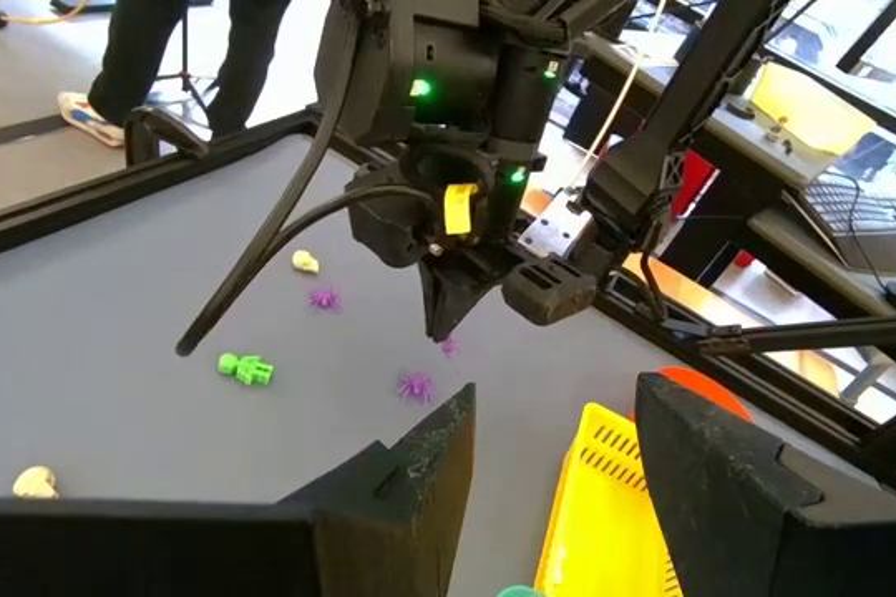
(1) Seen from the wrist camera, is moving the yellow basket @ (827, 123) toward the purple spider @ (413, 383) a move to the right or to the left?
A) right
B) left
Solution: B)
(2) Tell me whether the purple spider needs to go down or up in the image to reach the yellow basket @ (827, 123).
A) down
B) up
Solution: B)
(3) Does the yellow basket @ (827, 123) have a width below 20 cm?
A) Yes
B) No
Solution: A)
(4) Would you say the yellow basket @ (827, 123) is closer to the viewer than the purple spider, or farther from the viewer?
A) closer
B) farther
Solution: B)
